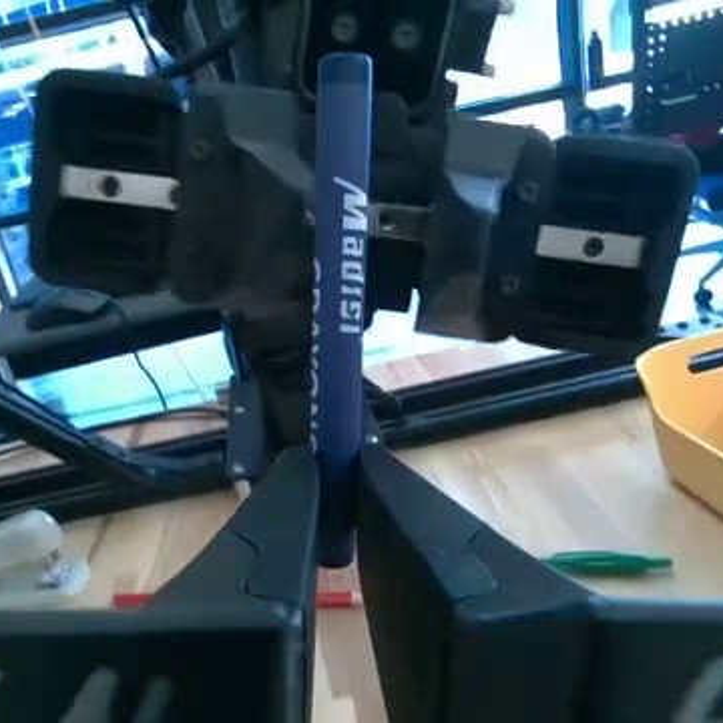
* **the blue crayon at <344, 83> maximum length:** 8 centimetres
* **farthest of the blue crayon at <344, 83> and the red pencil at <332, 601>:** the red pencil
